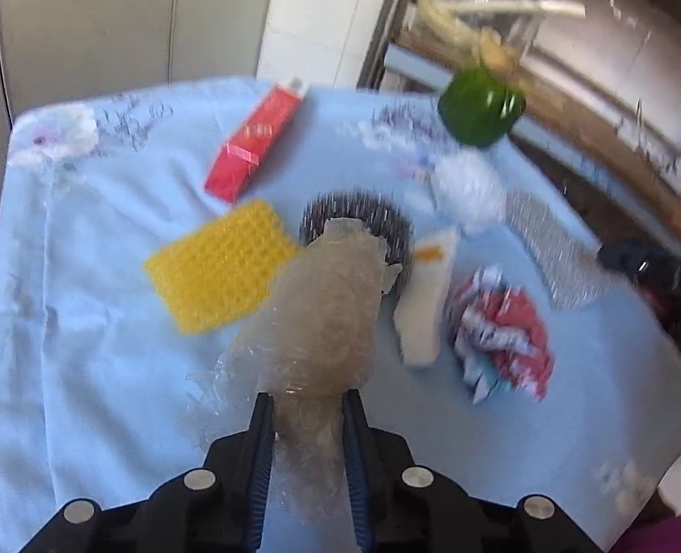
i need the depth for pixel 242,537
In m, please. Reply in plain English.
0.059 metres, roughly.
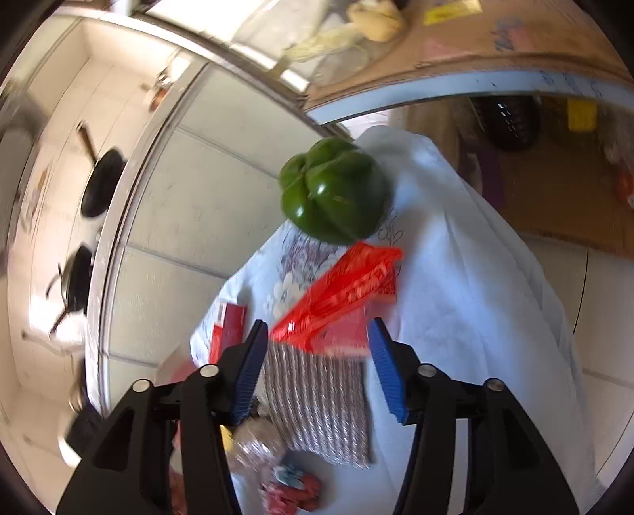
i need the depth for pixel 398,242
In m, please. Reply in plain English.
0.190 metres, roughly.
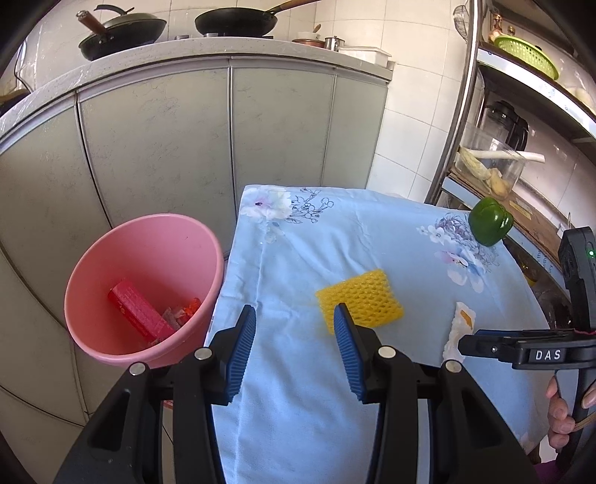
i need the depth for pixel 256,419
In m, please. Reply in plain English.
0.136 metres, roughly.
